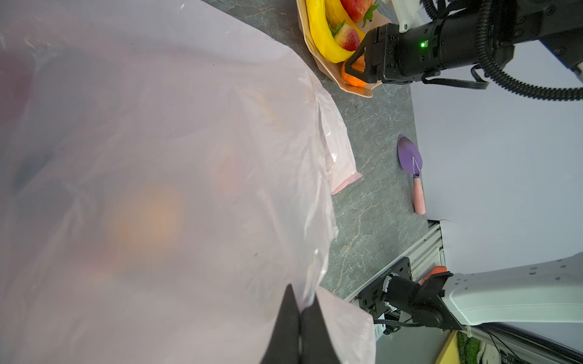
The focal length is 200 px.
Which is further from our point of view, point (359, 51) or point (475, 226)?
point (475, 226)

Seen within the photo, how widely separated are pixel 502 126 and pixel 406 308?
0.468 m

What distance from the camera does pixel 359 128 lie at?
46.7 centimetres

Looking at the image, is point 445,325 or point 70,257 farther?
point 445,325

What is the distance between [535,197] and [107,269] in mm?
820

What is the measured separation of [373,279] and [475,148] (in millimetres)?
425

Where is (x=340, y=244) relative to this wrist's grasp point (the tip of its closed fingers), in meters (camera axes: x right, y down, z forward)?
(0.094, 0.073, 0.315)

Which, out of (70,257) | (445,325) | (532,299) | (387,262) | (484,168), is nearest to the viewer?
(70,257)

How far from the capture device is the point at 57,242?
0.187 m

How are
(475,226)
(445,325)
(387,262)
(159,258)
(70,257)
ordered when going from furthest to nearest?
(475,226), (387,262), (445,325), (159,258), (70,257)

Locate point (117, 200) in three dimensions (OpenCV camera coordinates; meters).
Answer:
(-0.187, 0.021, 0.217)

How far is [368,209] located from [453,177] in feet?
1.075

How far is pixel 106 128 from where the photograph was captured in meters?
0.213

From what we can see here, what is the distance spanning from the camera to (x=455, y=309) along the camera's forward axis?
32.7cm

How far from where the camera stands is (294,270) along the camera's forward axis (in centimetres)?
9.8

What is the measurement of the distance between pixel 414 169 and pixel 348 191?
26.2cm

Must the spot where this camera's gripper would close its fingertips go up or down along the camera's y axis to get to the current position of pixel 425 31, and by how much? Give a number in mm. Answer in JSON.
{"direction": "up", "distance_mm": 212}

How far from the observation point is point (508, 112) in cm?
48.3

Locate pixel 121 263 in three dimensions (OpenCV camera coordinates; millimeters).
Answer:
(-184, 84, 218)

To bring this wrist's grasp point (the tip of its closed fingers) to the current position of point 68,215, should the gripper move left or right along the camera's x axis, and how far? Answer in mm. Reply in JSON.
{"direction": "left", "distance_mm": 213}

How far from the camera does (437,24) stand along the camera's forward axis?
0.744ft

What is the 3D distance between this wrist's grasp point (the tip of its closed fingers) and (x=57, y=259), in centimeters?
23.6

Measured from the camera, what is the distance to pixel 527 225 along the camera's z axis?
1.669 feet

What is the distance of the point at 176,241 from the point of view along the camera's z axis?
0.812 ft

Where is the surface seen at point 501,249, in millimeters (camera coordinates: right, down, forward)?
(571, 180, 558)

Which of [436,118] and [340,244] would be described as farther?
[436,118]
